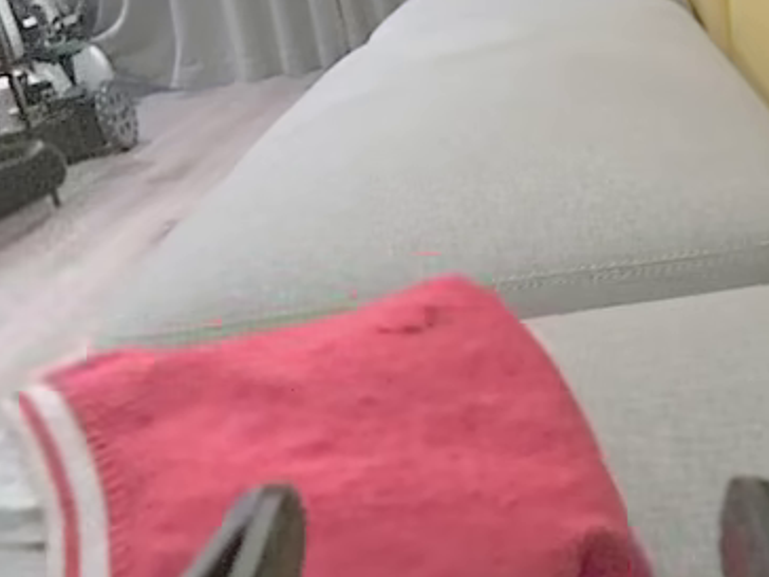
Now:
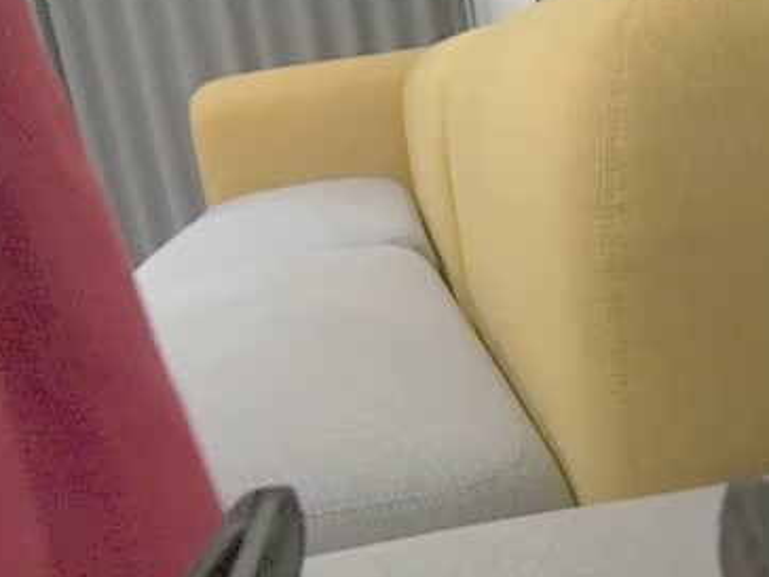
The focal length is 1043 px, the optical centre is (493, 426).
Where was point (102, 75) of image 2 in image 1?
out of view
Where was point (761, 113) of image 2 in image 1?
out of view
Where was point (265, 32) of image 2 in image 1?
out of view
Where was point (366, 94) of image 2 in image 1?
out of view
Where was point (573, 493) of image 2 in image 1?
out of view
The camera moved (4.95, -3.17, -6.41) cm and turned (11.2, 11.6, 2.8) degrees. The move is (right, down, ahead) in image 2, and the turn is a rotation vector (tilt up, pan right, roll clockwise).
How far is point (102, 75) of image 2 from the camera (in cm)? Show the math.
In image 1: out of view, so can't triangulate
Estimated depth ≈ 365.9 cm
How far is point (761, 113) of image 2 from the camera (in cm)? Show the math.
In image 1: out of view, so can't triangulate
Estimated depth ≈ 64.3 cm
